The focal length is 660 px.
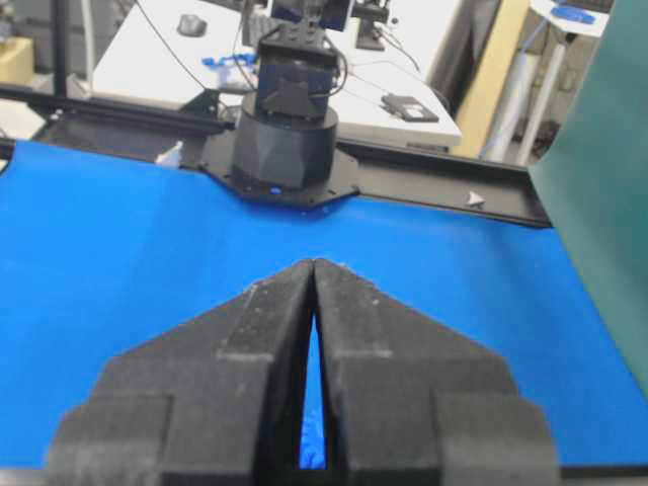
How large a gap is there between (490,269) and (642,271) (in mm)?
163

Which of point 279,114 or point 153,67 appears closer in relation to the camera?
point 279,114

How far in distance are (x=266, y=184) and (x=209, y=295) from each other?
0.207 m

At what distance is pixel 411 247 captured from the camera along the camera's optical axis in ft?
2.432

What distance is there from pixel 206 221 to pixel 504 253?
0.347 metres

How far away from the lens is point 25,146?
76.9 centimetres

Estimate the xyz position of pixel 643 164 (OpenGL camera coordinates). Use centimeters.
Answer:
(30.3, 8.2, -61.6)

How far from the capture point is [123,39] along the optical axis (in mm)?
1237

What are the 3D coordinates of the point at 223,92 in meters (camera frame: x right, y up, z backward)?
(-0.157, 0.260, -1.072)

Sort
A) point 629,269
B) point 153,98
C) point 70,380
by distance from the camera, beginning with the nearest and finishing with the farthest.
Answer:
point 70,380
point 629,269
point 153,98

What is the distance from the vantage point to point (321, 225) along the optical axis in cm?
74.8

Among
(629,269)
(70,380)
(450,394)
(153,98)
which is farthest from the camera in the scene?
(153,98)

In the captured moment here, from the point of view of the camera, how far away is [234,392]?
3.32 inches

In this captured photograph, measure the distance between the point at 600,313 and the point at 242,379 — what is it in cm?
66.7

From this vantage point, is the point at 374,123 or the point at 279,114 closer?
the point at 279,114

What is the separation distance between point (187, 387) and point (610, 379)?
0.609 meters

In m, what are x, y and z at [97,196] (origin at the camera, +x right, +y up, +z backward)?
(-0.238, 0.059, -0.706)

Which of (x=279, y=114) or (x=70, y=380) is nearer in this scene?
(x=70, y=380)

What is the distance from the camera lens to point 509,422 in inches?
3.05

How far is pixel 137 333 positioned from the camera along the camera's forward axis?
53.9 centimetres

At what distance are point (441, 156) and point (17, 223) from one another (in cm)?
58.0

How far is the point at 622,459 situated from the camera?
527 mm

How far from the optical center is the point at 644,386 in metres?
0.603
